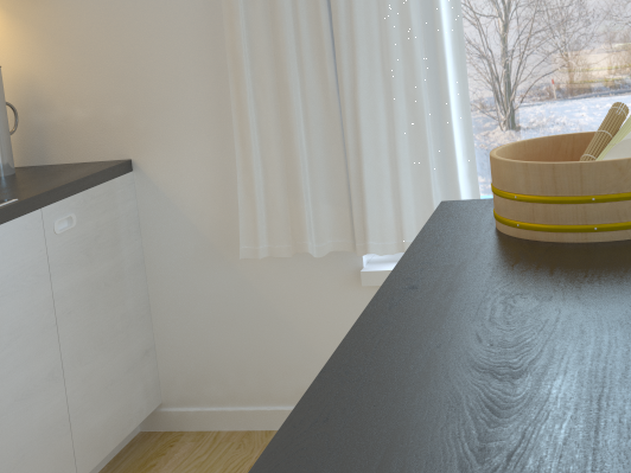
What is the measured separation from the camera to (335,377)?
1.27 m

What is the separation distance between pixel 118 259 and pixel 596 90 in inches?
63.3

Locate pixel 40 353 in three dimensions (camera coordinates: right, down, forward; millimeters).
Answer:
(-751, 317, 2981)

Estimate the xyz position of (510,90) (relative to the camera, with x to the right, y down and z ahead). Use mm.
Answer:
(615, -458, 3257)

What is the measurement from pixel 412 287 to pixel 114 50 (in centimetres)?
215

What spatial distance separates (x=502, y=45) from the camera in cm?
323

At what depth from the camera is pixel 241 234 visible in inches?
134

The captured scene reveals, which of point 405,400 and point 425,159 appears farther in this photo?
point 425,159

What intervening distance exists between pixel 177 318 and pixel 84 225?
0.56 m

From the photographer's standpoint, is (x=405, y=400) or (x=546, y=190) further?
(x=546, y=190)

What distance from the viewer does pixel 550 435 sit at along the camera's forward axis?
3.40 ft

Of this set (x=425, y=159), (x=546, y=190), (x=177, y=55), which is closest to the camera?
(x=546, y=190)

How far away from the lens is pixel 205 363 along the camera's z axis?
12.0ft

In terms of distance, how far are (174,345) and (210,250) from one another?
364 mm

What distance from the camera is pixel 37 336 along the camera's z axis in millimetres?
2963

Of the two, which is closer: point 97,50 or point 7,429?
point 7,429

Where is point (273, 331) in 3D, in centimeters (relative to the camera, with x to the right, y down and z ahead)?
(-14, 31, 356)

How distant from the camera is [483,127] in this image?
331 centimetres

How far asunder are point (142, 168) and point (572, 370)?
8.30ft

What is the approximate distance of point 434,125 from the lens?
319cm

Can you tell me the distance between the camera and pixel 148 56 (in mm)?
3446

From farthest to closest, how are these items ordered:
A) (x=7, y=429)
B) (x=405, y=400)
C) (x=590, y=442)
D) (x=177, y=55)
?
(x=177, y=55)
(x=7, y=429)
(x=405, y=400)
(x=590, y=442)

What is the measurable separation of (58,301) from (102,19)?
3.20ft
